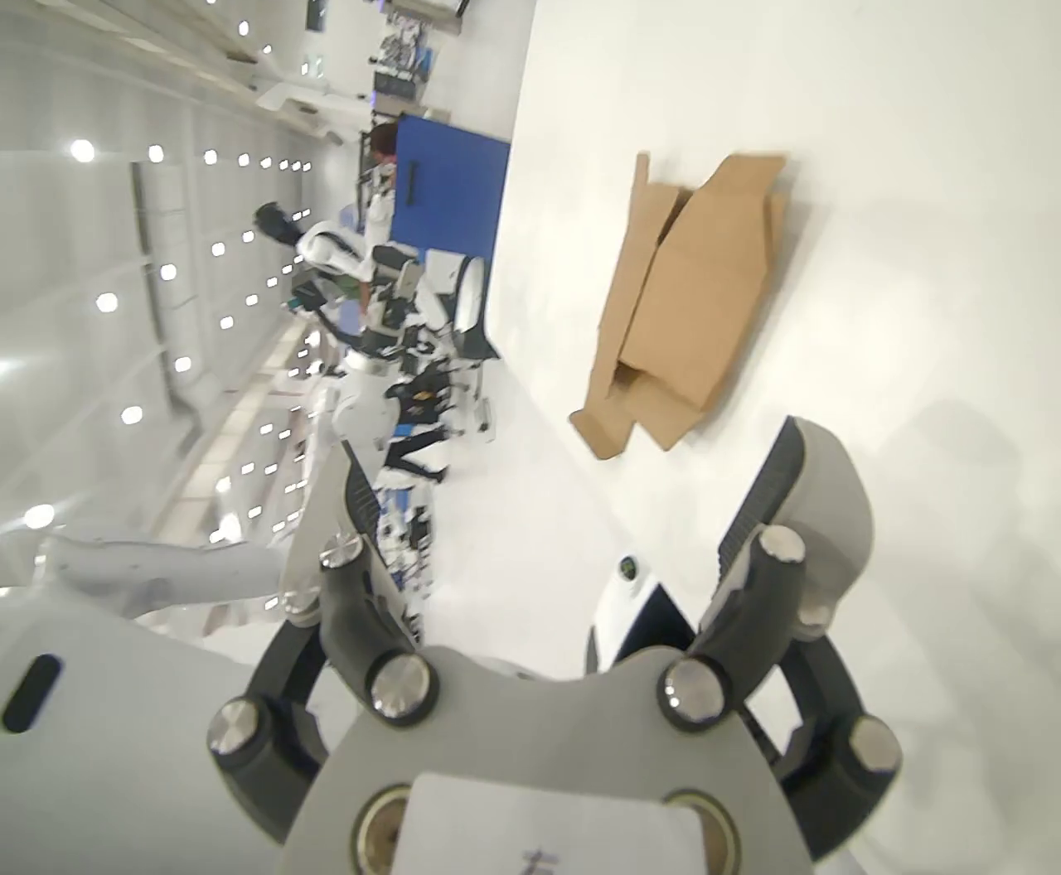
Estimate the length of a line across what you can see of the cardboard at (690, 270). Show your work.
Physical span ≈ 16.7 cm
Edges: (648, 432), (716, 170)
Apparent span = sqrt((716 - 648)^2 + (432 - 170)^2) = 271 px
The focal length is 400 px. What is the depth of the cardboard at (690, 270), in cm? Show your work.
Depth = focal length * physical span / apparent span = 400 * 16.7 / 271 = 24.6 cm
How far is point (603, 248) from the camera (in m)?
0.38
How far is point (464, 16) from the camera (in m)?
4.66
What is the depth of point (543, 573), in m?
2.12
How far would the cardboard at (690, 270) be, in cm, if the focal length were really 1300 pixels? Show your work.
Depth = focal length * physical span / apparent span = 1300 * 16.7 / 271 = 80.1 cm
